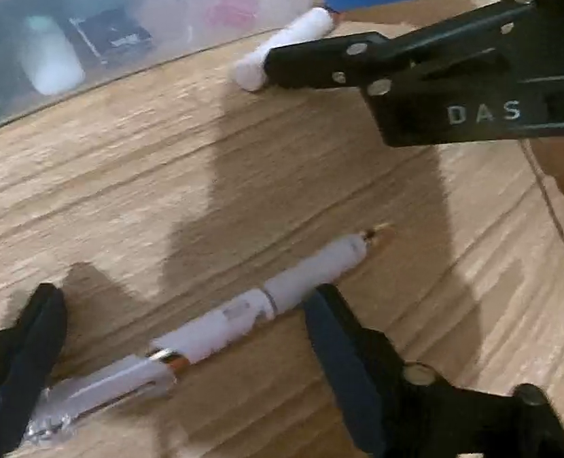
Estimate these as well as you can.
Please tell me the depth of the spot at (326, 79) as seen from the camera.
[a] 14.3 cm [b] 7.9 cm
a
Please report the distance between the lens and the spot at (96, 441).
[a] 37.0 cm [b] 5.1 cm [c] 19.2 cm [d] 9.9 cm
d
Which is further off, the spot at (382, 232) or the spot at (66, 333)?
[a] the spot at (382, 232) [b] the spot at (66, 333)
a
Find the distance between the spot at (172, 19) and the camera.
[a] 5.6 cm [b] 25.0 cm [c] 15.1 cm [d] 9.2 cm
c
